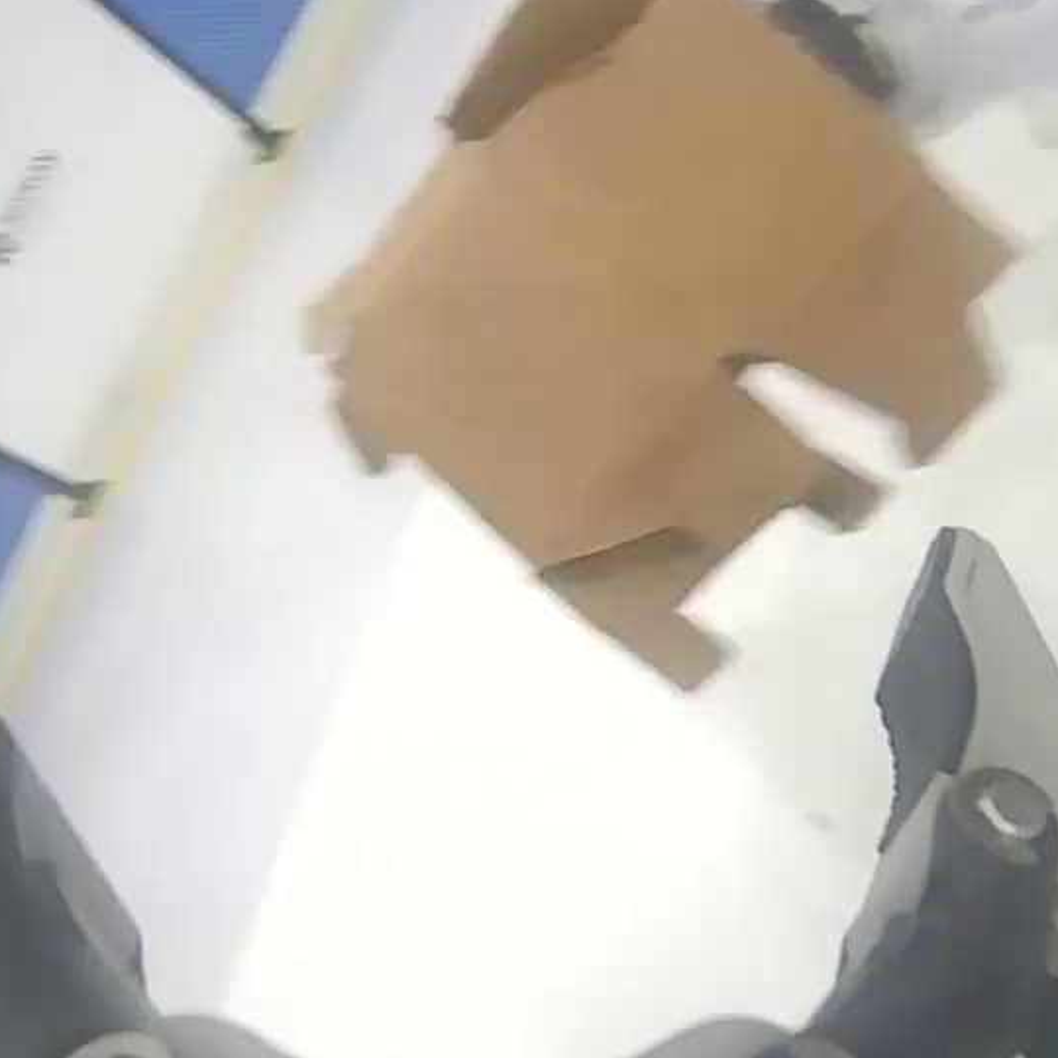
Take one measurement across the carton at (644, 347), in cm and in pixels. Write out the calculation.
True size ≈ 13.8 cm
Edges: (503, 542), (840, 78)
Apparent size = √((840 − 503)² + (542 − 78)²) = 573 px
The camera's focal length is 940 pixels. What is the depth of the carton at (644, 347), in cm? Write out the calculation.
Depth = focal length × true size / apparent size = 940 × 13.8 / 573 = 22.6 cm
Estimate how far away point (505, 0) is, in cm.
267.1
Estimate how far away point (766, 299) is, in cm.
21.6
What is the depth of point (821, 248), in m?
0.216
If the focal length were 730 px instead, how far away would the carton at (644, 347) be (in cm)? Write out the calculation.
Depth = focal length × true size / apparent size = 730 × 13.8 / 573 = 17.6 cm
